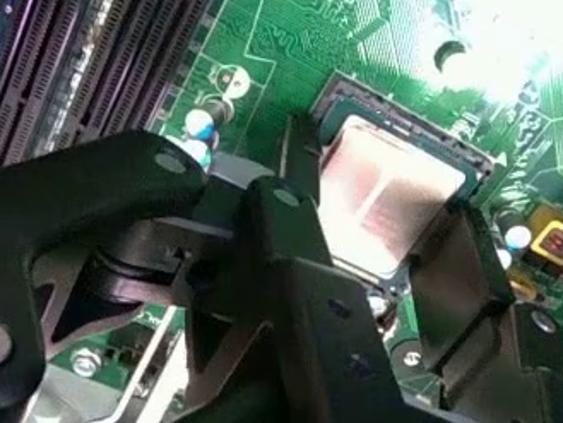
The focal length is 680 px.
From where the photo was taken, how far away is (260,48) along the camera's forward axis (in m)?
0.14

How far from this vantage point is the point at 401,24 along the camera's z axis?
13.9 centimetres

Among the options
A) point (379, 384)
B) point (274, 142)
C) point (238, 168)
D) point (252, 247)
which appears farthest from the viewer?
point (274, 142)

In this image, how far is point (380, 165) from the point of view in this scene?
146 mm

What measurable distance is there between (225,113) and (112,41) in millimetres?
27

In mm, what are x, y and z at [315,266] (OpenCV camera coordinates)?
(5, 8, 96)

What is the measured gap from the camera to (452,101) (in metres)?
0.15

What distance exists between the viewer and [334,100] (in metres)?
0.14

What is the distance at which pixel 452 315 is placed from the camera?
0.13 metres

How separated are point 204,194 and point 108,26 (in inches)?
1.79

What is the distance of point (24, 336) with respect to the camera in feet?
0.23

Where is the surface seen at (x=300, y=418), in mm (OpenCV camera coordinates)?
(2, 23, 74)

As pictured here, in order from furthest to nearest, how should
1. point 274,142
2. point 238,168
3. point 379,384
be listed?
1. point 274,142
2. point 238,168
3. point 379,384

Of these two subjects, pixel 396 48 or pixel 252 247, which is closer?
pixel 252 247

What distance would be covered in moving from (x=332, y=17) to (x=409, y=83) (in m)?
0.02

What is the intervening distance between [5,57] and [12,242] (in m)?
0.07

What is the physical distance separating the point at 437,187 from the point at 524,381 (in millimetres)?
57

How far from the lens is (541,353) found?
11.0cm

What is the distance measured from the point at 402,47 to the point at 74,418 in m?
0.15

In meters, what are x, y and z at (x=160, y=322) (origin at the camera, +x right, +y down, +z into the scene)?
(-0.031, 0.028, 0.173)

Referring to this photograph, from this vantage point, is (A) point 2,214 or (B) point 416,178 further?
(B) point 416,178

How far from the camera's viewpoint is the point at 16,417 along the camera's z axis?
6.7 centimetres

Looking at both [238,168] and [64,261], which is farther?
[238,168]
